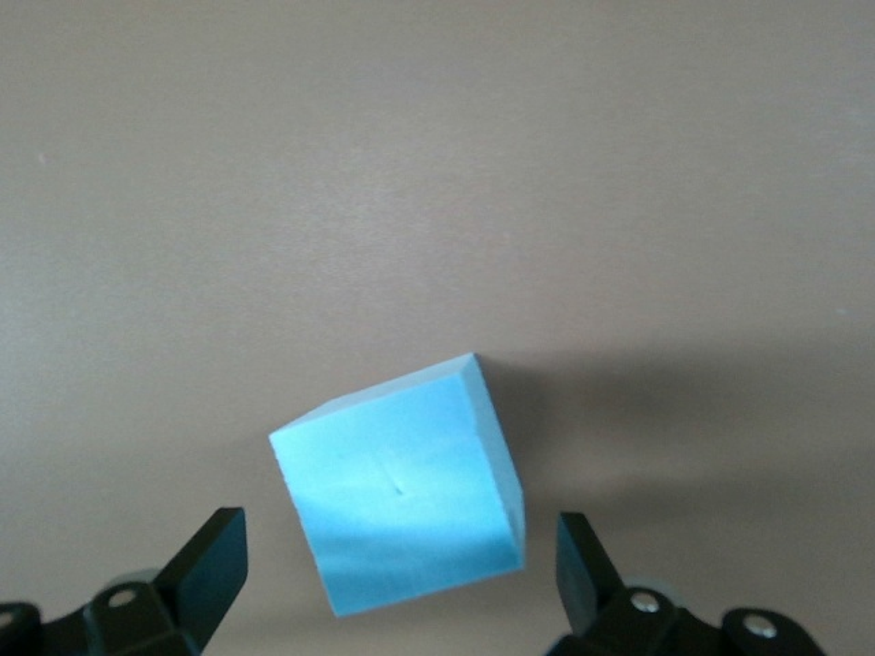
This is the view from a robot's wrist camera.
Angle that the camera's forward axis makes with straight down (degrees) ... 8°
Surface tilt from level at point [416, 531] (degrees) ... 2°
